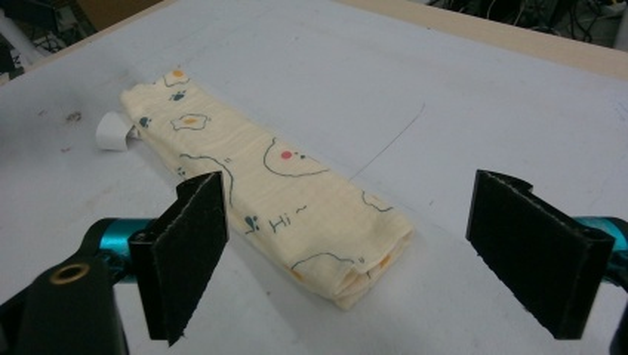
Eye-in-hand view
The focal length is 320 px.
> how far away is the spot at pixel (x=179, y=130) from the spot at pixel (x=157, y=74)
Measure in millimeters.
166 mm
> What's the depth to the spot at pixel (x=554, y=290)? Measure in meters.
0.070 m
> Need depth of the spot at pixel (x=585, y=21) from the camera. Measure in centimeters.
137.0 cm
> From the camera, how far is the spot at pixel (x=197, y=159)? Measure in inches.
9.2 in
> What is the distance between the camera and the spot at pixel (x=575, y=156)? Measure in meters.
0.218 m
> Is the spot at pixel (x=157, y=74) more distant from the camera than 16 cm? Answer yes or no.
Yes
